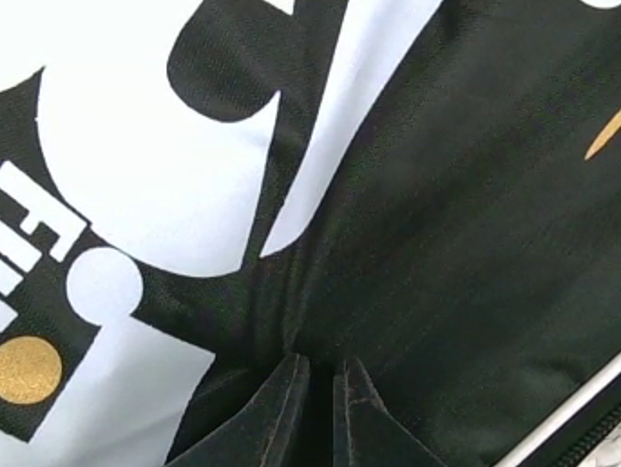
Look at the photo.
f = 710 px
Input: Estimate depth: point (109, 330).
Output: 0.14 meters.
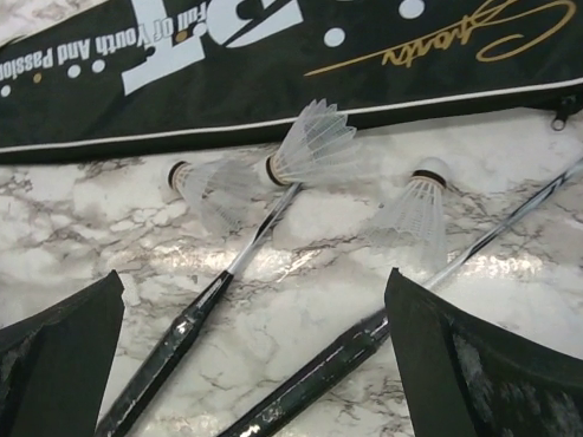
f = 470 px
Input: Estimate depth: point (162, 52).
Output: 0.41 meters.
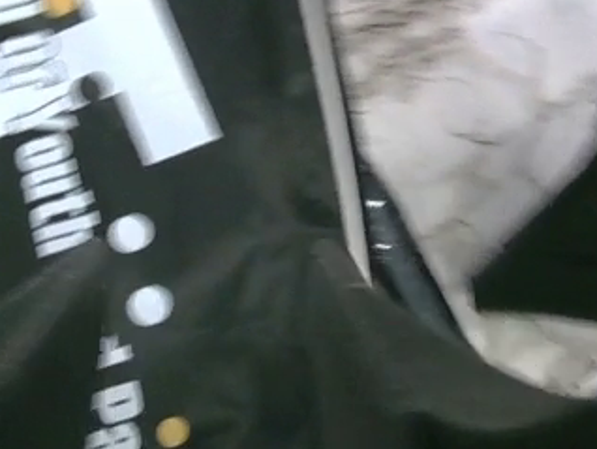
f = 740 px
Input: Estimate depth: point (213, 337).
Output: 0.24 meters.
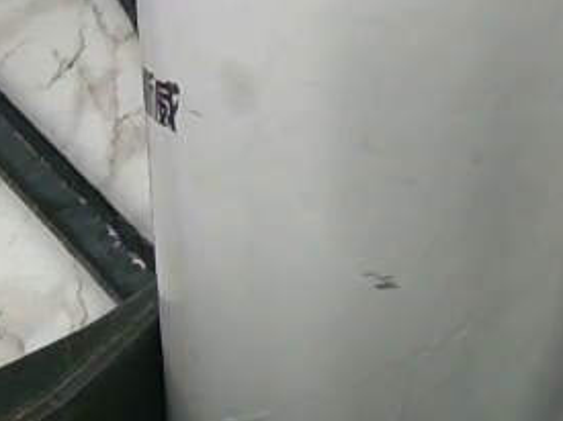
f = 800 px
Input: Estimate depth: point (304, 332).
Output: 0.09 meters.
